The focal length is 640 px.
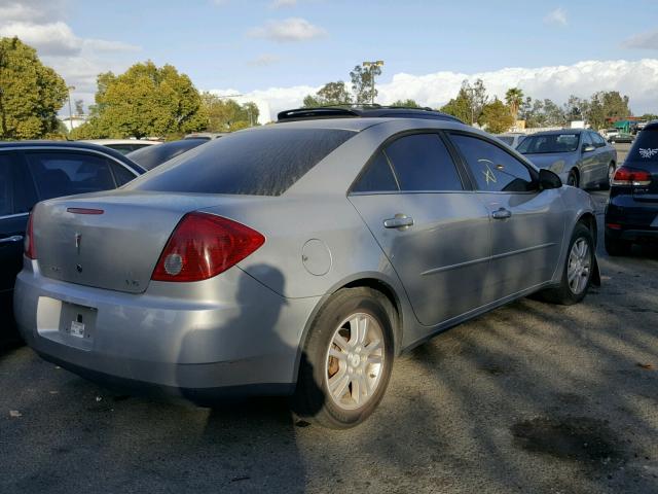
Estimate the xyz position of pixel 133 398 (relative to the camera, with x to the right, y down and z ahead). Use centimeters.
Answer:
(-116, 90, 377)

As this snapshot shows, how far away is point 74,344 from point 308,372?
1.13 m

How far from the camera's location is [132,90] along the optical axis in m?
59.5

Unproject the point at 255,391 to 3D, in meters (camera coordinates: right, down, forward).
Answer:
(-0.34, 0.66, 2.92)

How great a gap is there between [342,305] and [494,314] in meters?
2.62

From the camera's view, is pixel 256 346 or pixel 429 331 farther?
pixel 429 331

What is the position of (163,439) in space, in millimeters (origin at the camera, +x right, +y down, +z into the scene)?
(-842, 984, 3246)

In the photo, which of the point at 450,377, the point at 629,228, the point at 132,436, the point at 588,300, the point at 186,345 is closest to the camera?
the point at 186,345

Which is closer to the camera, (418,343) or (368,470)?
(368,470)

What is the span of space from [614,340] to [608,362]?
51 cm

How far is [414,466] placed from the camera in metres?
2.94

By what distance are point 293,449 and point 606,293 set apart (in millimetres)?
4068

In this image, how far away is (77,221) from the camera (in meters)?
3.12

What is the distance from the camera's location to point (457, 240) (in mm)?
3920

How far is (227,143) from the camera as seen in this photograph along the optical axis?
13.2 ft

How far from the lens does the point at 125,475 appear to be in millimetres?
2895

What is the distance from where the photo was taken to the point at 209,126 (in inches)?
2805

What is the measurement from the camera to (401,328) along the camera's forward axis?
3.60 meters

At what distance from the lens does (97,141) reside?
12.4m

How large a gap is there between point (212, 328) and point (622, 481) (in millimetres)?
1900

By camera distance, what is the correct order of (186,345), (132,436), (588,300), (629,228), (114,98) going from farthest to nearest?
1. (114,98)
2. (629,228)
3. (588,300)
4. (132,436)
5. (186,345)

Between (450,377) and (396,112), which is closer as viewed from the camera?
(450,377)

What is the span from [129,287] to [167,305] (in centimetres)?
26
